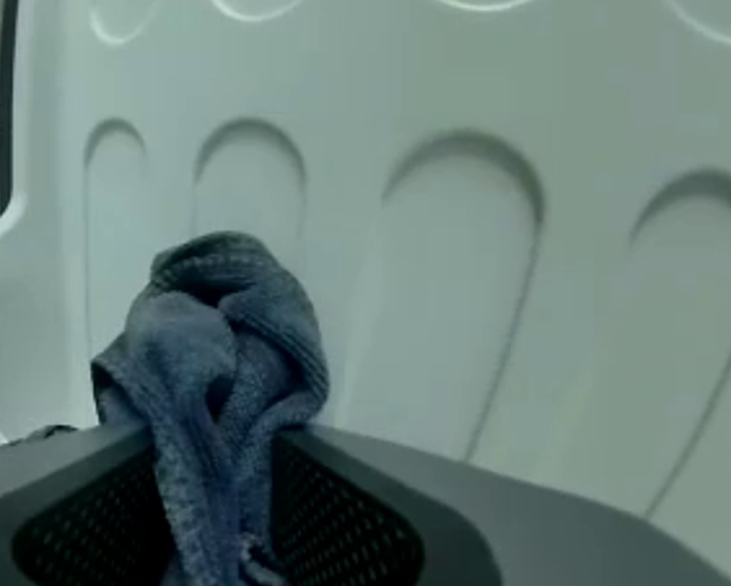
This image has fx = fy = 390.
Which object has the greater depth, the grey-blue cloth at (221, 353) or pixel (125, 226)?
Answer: pixel (125, 226)
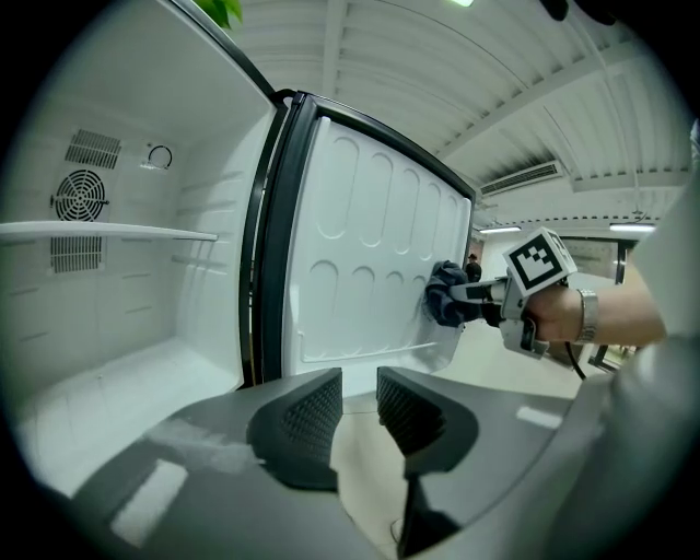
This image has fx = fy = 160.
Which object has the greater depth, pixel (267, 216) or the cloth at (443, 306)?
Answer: the cloth at (443, 306)
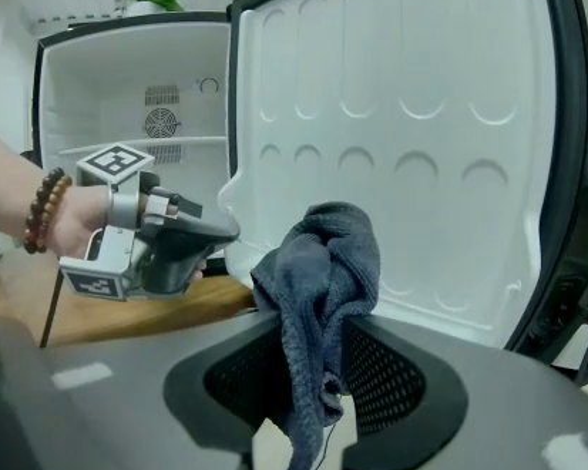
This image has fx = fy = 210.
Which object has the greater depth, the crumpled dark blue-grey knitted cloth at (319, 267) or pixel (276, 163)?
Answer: pixel (276, 163)
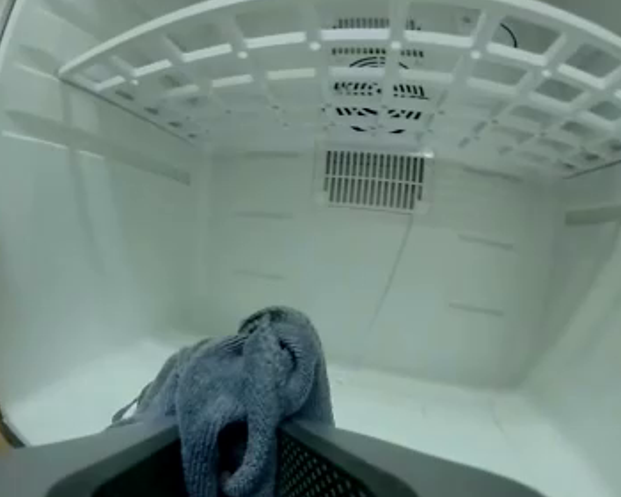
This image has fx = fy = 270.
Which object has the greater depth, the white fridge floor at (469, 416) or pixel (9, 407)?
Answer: the white fridge floor at (469, 416)
